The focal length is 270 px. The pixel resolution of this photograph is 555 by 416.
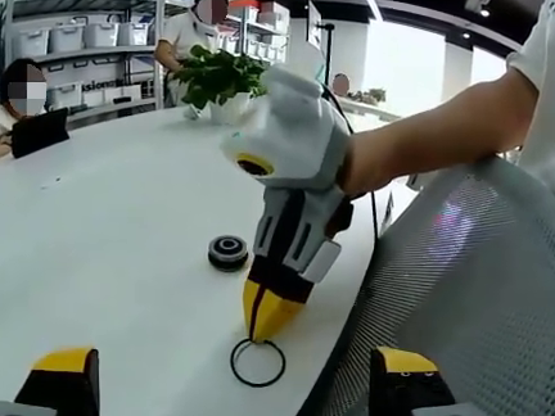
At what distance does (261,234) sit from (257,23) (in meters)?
4.338

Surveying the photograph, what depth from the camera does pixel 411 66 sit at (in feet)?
14.900

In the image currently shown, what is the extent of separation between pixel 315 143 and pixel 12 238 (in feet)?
1.401

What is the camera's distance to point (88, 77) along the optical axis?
81.06 inches

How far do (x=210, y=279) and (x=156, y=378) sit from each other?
4.72 inches

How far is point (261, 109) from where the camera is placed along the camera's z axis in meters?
0.168

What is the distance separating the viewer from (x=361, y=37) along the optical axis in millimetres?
4743

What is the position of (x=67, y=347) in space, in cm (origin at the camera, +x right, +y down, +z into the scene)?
(-17.4, 11.6, 15.4)

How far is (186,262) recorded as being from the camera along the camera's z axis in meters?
0.279

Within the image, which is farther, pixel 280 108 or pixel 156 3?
pixel 156 3

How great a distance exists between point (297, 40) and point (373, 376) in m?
6.310

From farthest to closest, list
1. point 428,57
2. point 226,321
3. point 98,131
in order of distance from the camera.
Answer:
point 428,57, point 98,131, point 226,321

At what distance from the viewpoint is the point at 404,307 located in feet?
0.770

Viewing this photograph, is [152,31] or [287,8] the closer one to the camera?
[152,31]

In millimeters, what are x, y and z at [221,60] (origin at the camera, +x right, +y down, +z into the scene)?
(-178, -515, 833)

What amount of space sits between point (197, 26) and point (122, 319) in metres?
1.698

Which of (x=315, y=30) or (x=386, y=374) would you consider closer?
(x=386, y=374)

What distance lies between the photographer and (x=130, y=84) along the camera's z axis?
2464 millimetres

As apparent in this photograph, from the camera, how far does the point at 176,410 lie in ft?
0.455

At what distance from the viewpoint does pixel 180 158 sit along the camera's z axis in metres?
0.579

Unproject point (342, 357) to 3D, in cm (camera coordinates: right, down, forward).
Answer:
(6.1, 13.1, 21.1)

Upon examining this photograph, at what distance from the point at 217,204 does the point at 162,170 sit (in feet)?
0.625

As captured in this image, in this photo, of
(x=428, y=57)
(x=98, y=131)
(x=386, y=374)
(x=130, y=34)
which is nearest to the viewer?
(x=386, y=374)
